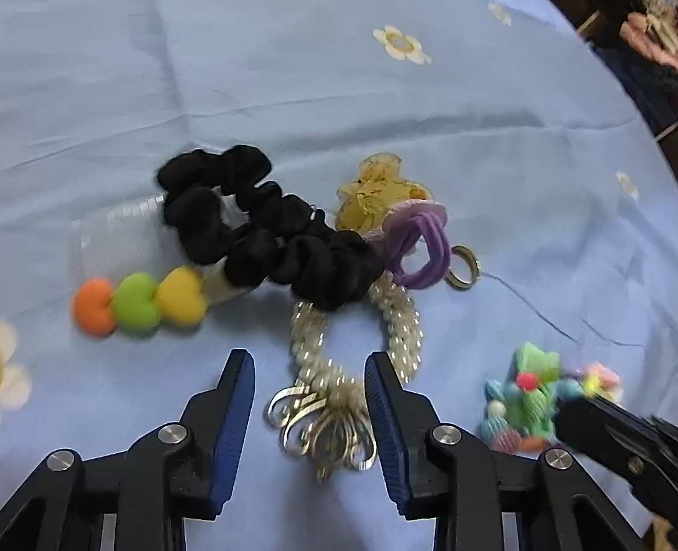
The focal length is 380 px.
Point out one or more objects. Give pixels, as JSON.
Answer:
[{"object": "pearl bracelet", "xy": [358, 347]}]

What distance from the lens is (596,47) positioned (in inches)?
50.12

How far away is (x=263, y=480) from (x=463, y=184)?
0.196 metres

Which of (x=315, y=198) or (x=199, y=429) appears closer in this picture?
(x=199, y=429)

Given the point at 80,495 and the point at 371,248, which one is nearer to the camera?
the point at 80,495

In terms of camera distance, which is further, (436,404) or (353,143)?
(353,143)

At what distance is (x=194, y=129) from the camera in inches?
6.45

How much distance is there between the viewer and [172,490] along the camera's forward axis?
6.3cm

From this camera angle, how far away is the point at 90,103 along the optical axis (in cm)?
14.5

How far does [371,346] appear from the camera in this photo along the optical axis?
16.1 cm

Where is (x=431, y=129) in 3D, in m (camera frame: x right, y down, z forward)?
(0.062, -0.095, 0.235)

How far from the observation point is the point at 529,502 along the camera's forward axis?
6.8cm

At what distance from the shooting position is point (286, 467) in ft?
0.418

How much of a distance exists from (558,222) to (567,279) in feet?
0.161

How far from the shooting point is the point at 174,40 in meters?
0.177

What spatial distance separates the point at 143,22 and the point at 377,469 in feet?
0.881

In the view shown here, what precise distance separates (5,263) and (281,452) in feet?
0.431

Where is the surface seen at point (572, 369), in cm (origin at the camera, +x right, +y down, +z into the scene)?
(14.7, 5.9, 20.3)
